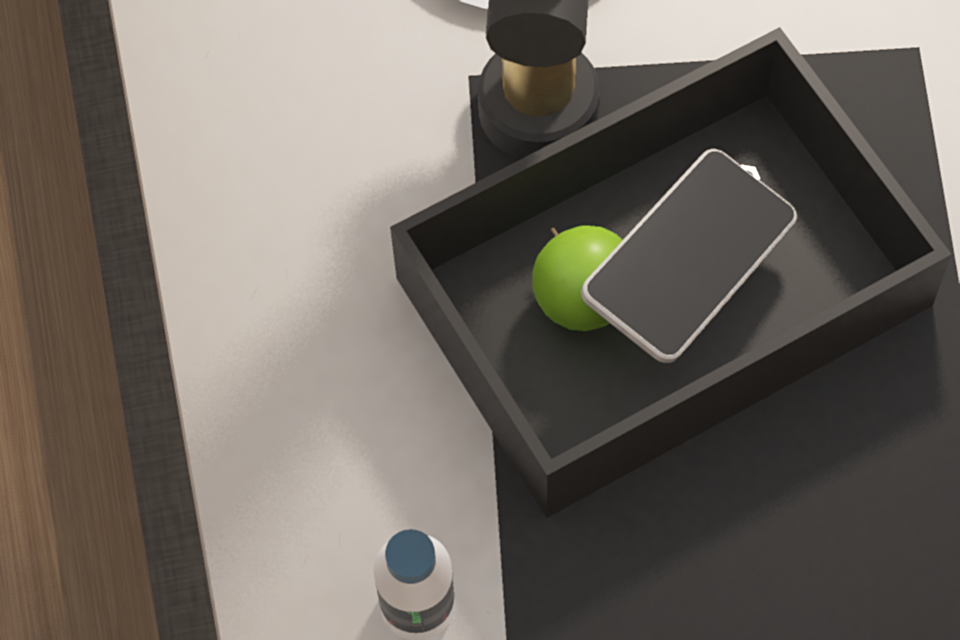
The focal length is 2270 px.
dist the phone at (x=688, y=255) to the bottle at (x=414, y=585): 0.3 m
